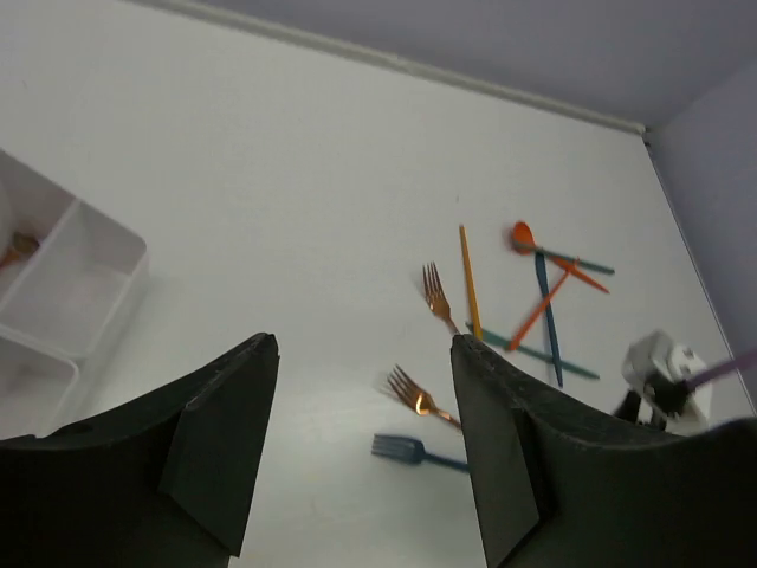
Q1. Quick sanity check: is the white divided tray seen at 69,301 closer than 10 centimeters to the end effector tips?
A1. No

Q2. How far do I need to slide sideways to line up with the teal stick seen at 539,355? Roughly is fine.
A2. 19 centimeters right

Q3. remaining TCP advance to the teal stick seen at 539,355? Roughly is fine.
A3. Approx. 19 centimeters

